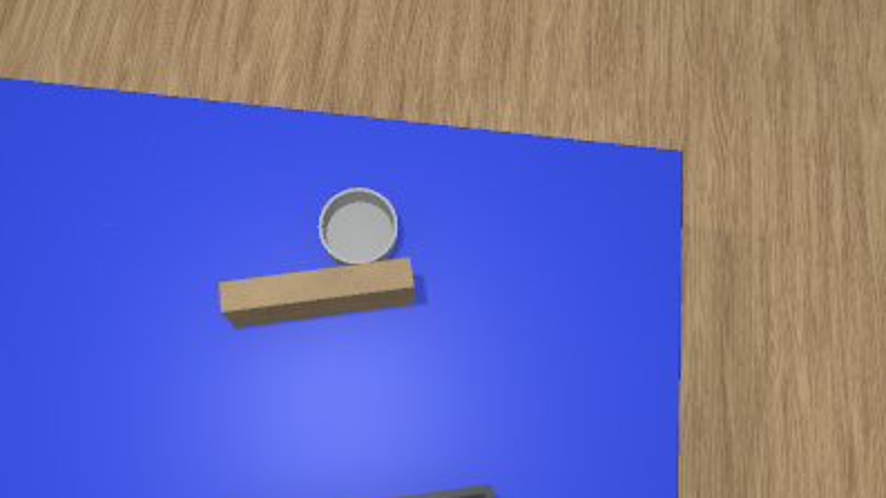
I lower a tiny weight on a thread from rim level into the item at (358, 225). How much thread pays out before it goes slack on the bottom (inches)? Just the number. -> 1.1
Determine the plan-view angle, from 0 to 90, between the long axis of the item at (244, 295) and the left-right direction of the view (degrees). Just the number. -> 8
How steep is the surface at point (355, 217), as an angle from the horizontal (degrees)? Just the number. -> 1
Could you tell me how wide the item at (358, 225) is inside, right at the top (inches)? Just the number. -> 2.7
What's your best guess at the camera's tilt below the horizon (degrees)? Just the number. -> 74
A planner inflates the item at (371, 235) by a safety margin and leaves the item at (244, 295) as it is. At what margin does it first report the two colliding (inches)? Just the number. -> 0.4
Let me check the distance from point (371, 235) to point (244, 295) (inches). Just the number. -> 5.9
